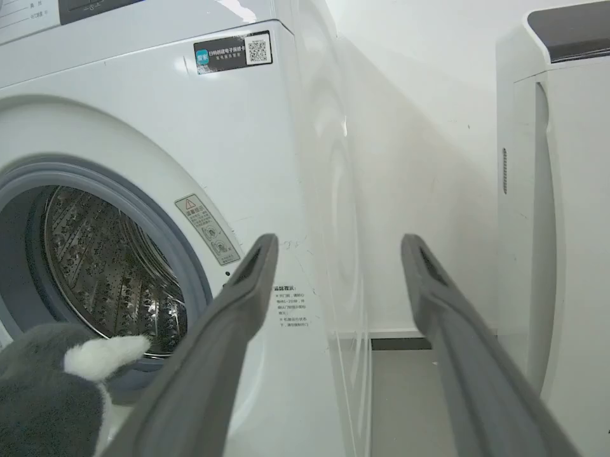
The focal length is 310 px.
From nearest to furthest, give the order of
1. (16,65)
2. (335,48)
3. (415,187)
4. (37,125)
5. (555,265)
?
1. (16,65)
2. (37,125)
3. (555,265)
4. (335,48)
5. (415,187)

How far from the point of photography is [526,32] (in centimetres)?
38.6

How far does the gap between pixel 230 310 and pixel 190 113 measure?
25.0cm

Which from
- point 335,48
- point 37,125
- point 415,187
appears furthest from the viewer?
point 415,187

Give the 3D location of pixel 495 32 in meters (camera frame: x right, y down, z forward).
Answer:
(0.416, -0.432, 0.638)

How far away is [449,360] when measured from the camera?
2.73 inches

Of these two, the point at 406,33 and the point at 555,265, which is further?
the point at 406,33

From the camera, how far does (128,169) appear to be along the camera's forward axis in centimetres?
33.6

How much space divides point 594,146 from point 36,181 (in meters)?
0.66

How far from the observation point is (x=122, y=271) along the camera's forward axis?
748 millimetres

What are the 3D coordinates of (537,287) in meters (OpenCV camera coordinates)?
(0.364, 0.094, 0.455)

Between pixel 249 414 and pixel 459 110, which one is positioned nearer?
pixel 249 414

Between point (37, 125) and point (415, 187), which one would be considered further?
point (415, 187)

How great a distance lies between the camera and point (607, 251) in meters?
0.37

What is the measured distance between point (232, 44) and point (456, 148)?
621 mm

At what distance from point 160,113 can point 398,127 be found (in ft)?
1.91

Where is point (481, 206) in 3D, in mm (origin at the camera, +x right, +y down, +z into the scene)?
(433, -54, 733)

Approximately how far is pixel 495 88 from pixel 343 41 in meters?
0.36

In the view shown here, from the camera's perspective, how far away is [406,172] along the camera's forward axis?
2.470ft

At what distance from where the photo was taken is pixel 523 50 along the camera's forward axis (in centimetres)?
40.2

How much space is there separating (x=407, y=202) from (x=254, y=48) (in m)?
0.60

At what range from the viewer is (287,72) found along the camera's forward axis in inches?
10.16

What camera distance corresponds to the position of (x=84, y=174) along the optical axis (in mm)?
349
